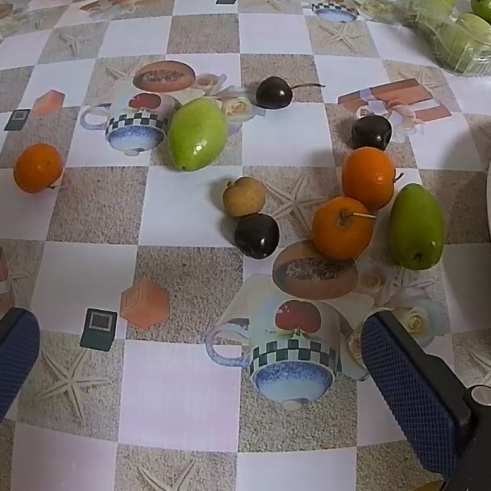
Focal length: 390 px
In a horizontally flipped print of this photo, which half, left or right, should you tell a friend to check for the larger orange near (366, 176)?
Answer:
Left
Would the small orange near (37, 167) mostly fit inside a crop of the image's right half?
Answer:
No
If a laser pointer's dot moved from the small orange near (37, 167) to the larger orange near (366, 176) on a screen displaying this picture, would it travel right or left?
Answer:
Right
